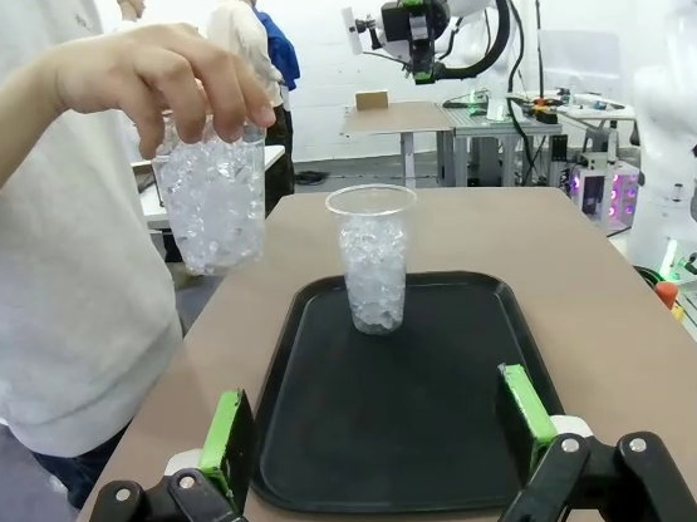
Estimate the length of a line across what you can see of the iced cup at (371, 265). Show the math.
Physical size ≈ 16.0 cm
Opposite edges: (371, 185), (371, 333)
Size in the image = 333 - 185 = 148 px
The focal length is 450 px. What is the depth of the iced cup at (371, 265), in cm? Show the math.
Depth = focal length * physical size / size in the image = 450 * 16.0 / 148 = 48.6 cm
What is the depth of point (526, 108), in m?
2.54
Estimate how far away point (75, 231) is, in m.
0.38
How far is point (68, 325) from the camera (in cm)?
36.9
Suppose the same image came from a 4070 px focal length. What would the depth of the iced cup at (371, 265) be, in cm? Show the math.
Depth = focal length * physical size / size in the image = 4070 * 16.0 / 148 = 440.0 cm
